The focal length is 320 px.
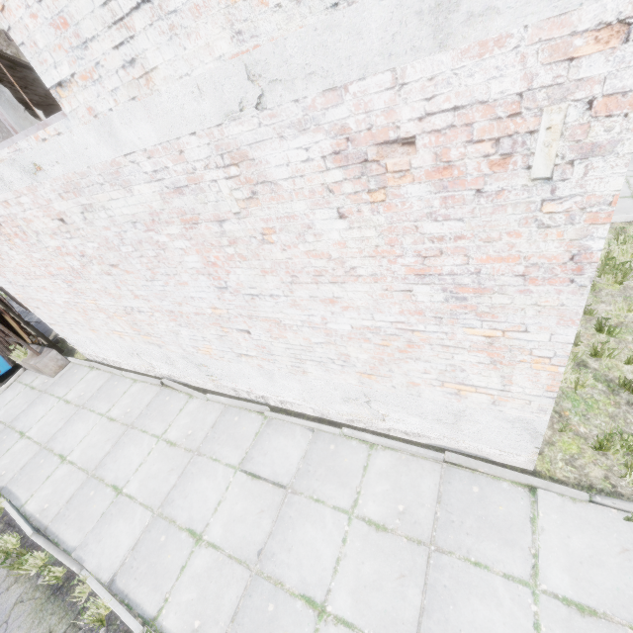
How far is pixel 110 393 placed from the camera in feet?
25.0

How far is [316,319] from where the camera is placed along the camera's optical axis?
11.5ft

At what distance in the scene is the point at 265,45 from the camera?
73.0 inches

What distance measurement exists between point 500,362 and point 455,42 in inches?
95.1

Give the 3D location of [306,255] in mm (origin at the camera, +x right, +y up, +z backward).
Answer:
(-95, 557, -2896)

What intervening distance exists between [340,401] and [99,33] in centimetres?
446

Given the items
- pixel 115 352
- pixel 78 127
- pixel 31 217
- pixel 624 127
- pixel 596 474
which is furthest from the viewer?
pixel 115 352

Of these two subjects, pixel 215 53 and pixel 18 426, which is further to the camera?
pixel 18 426

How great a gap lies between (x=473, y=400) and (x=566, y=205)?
2.23 meters

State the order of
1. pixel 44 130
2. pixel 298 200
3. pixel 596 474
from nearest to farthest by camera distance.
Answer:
1. pixel 298 200
2. pixel 44 130
3. pixel 596 474

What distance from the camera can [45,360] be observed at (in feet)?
28.6

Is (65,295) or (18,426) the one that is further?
(18,426)

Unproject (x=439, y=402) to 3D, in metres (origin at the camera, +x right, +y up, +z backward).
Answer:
(1.43, -1.00, -3.68)

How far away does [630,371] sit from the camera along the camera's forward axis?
4414 millimetres

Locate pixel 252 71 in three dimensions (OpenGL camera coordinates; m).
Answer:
(-0.40, 1.53, -1.98)

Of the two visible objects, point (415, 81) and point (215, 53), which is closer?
point (415, 81)

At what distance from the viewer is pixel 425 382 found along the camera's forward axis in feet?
11.6

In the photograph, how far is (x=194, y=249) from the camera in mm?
3498

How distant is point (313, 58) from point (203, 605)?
18.6 feet

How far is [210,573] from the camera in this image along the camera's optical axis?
417 centimetres

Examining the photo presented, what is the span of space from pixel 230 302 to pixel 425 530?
12.0ft

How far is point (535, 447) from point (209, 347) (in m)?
4.62

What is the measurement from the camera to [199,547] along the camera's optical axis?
4.45m
